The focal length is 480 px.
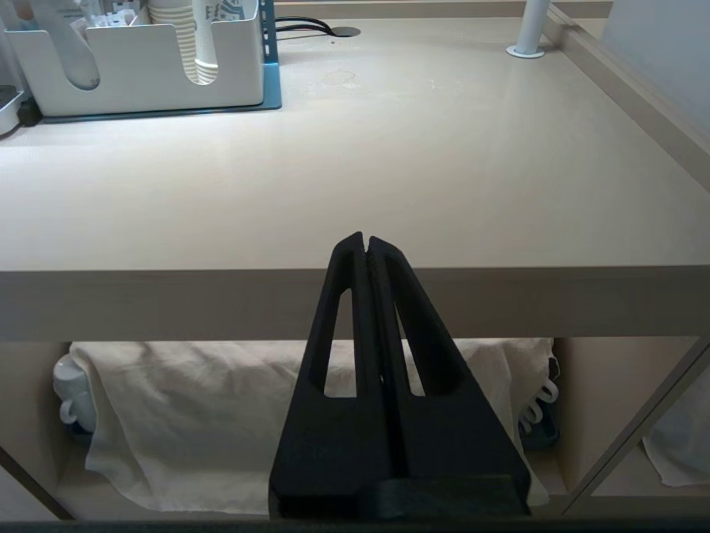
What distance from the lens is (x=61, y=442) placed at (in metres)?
0.728

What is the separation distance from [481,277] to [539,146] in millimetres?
223

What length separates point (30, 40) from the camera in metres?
0.515

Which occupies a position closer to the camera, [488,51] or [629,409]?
[629,409]

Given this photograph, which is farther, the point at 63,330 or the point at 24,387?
the point at 24,387

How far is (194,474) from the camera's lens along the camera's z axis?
0.743m

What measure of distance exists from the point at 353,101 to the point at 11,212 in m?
0.407

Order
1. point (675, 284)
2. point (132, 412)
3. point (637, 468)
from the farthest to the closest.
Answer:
1. point (637, 468)
2. point (132, 412)
3. point (675, 284)

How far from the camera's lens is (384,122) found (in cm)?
58.4

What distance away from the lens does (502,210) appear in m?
0.455

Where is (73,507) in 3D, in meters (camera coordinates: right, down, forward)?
(-0.455, 0.390, 0.745)

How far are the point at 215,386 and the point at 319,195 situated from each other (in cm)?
38.8

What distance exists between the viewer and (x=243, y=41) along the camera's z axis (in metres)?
0.550

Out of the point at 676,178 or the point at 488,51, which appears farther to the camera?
the point at 488,51

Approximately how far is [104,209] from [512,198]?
0.386 m

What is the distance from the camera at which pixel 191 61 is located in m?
0.563

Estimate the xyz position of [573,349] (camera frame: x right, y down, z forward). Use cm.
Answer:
(32.0, 12.1, 72.7)

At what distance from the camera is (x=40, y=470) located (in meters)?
0.682

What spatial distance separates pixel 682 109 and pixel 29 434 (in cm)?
93.0

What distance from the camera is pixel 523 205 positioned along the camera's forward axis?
0.461 metres

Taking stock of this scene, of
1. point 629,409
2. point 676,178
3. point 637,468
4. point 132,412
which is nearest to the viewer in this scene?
point 676,178

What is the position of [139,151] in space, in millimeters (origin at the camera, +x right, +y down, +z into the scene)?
(-239, -128, 524)

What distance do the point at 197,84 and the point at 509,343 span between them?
1.754 ft
